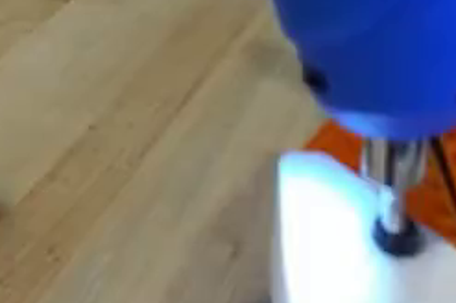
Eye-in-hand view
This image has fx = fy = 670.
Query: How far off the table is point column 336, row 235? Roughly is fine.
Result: Its height is 0.21 meters.
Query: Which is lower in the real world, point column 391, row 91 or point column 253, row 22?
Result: Point column 253, row 22 is lower.
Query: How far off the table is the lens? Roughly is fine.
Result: It's 0.29 meters up.
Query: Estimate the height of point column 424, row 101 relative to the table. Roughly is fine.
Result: It's 0.22 meters up.
